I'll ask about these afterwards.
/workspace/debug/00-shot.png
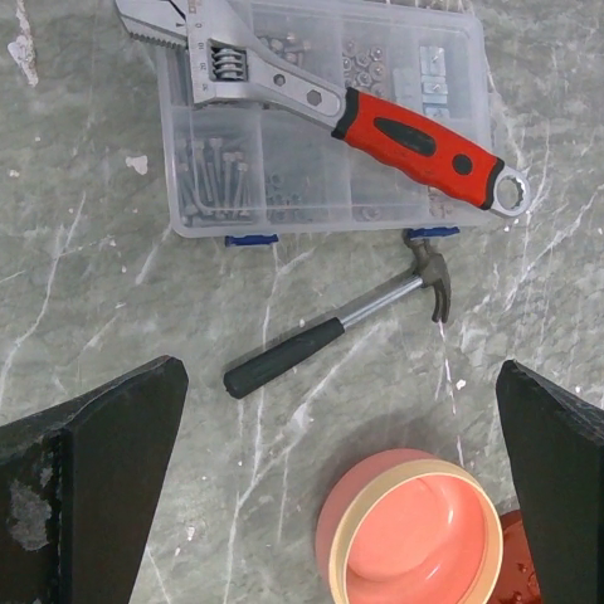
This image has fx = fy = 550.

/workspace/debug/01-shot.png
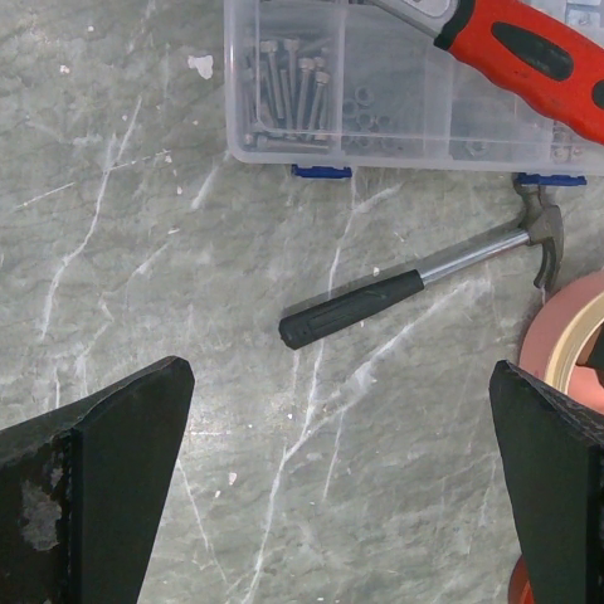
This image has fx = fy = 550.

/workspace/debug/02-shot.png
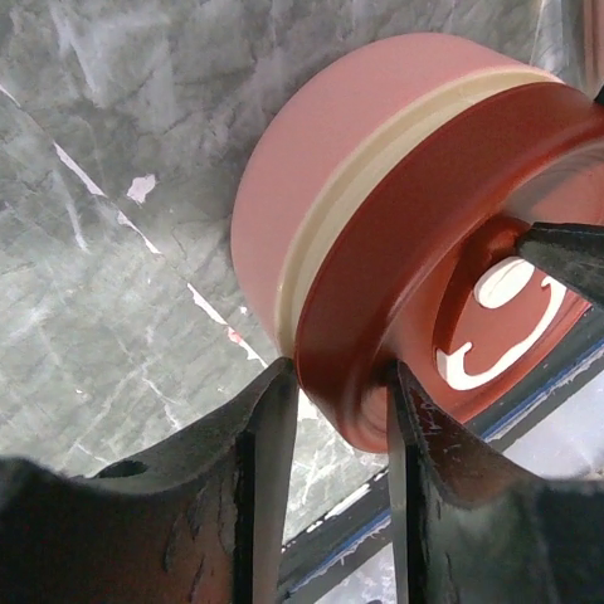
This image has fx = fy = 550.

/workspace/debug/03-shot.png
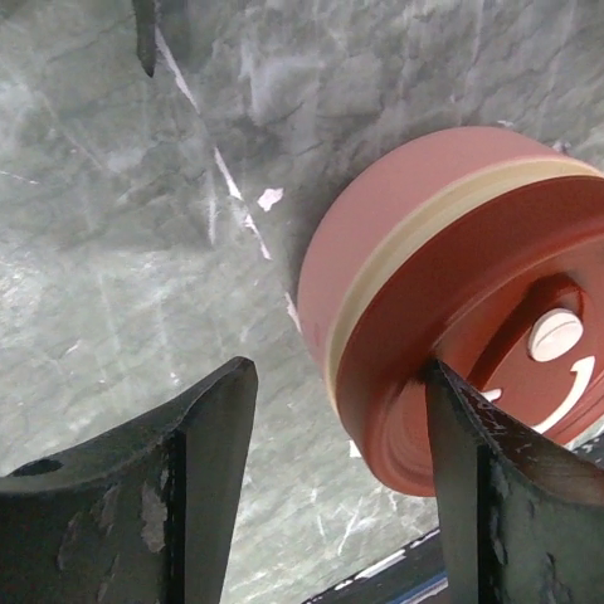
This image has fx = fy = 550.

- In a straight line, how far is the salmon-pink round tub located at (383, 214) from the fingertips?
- approx. 4.4 cm
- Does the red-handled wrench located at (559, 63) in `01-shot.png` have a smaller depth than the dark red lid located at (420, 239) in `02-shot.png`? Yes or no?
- no
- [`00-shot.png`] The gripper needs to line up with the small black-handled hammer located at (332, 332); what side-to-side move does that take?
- left: 1.3 cm
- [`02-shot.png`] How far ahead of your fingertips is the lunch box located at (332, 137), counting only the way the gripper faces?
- approx. 3.1 cm
